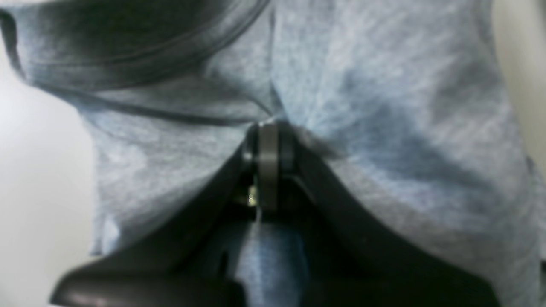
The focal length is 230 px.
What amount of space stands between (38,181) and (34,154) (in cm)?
1.9

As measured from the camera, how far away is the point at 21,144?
153mm

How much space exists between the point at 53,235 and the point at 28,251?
34 millimetres

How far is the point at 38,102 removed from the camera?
0.473ft

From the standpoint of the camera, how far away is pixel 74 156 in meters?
0.150

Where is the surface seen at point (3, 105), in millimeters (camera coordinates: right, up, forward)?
(-175, 31, 147)

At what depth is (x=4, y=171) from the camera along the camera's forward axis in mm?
157

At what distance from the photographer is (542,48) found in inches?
3.52

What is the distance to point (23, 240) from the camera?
17.5 cm

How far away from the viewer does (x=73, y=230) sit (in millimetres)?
165

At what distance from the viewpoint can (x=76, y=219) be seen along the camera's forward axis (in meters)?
0.162

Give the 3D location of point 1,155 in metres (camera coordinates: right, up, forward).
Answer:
(-0.186, -0.001, 0.156)
